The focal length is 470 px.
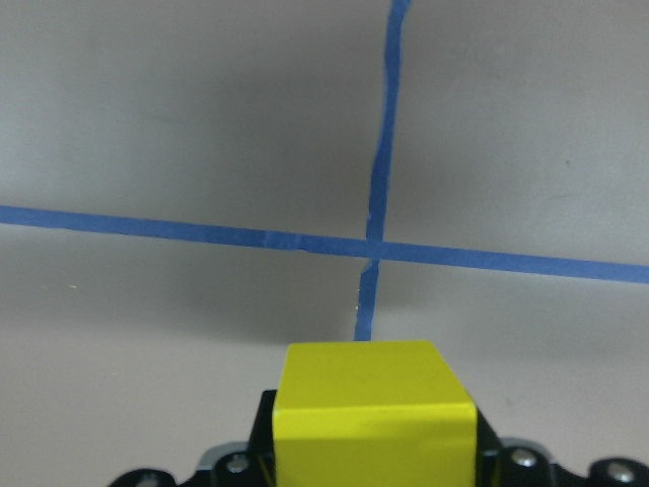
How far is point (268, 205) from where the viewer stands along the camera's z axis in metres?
0.266

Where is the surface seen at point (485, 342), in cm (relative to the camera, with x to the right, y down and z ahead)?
(9.2, 5.8, 27.5)

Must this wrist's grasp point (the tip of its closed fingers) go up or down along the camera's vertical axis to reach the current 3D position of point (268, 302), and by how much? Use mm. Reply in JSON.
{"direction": "up", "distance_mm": 23}

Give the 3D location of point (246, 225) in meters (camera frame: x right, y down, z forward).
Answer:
(-0.047, -0.010, 0.268)

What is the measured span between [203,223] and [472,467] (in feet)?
0.639

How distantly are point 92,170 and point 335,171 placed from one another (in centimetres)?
13.7

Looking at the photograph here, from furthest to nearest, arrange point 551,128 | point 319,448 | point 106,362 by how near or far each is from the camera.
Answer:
point 106,362
point 551,128
point 319,448

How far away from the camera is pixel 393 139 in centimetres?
25.8

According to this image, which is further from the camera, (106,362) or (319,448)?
(106,362)

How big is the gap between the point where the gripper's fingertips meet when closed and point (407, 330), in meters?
0.119

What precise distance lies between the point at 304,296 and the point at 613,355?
0.605ft

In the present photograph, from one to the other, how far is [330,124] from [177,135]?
8.5 centimetres

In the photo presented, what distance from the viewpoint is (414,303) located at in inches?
10.69

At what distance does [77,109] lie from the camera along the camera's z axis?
260 millimetres

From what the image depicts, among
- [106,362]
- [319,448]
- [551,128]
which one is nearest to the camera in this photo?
[319,448]

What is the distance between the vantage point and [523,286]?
27.0 centimetres

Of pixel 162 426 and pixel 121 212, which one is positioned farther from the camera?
pixel 162 426

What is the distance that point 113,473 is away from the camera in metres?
0.293

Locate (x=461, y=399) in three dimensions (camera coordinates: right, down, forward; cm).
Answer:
(3.3, 3.9, 11.6)

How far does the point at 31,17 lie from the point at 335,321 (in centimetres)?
23.6

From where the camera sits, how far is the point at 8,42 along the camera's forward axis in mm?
254

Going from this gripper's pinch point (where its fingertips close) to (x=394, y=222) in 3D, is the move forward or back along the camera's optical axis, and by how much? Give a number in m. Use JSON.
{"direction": "forward", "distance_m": 0.105}

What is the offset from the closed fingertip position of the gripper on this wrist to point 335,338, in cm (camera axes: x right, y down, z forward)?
(-0.8, -0.2, 11.6)

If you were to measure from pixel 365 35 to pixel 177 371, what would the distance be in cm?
22.1

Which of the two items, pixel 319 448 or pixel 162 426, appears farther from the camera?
pixel 162 426

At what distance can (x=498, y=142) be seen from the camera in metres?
0.257

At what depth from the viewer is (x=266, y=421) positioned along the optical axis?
0.133m
